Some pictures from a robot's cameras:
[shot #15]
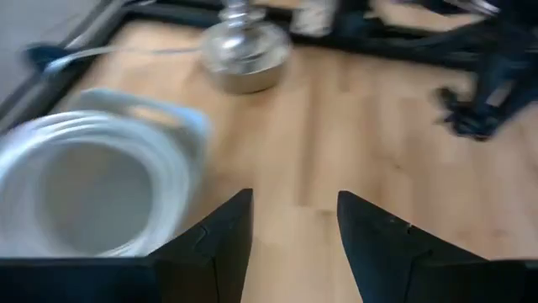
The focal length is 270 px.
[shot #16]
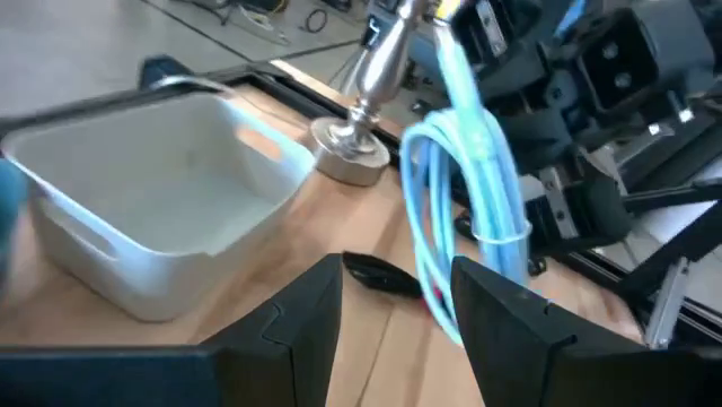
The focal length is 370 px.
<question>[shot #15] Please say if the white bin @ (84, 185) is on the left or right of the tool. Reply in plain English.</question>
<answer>Measured against the claw, the white bin @ (84, 185) lies left.</answer>
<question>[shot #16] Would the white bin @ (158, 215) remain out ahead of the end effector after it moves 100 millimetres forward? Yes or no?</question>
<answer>Yes</answer>
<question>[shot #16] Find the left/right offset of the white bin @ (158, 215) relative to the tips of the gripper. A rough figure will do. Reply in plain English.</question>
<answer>Lining my fingers up with the white bin @ (158, 215) takes a sideways move of 197 millimetres left.</answer>
